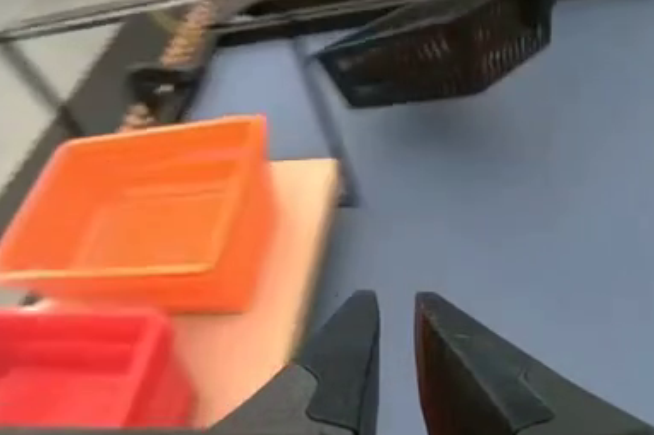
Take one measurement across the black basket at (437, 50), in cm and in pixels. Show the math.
Physical size ≈ 13.3 cm
Edges: (335, 85), (526, 21)
Size in the image = √((526 − 335)² + (85 − 21)²) = 201 px
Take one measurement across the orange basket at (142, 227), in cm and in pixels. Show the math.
Physical size ≈ 16.3 cm
Edges: (17, 214), (274, 214)
Size in the image = 274 − 17 = 257 px
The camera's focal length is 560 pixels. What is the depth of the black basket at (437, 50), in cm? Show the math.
Depth = focal length × physical size / size in the image = 560 × 13.3 / 201 = 37.1 cm
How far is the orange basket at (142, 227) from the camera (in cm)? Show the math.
Depth = focal length × physical size / size in the image = 560 × 16.3 / 257 = 35.5 cm
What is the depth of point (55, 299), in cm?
33.7
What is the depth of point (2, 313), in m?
0.292
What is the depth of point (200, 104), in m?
0.567
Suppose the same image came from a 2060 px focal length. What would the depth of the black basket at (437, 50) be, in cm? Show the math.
Depth = focal length × physical size / size in the image = 2060 × 13.3 / 201 = 136.3 cm
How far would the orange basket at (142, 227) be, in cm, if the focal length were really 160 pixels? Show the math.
Depth = focal length × physical size / size in the image = 160 × 16.3 / 257 = 10.1 cm
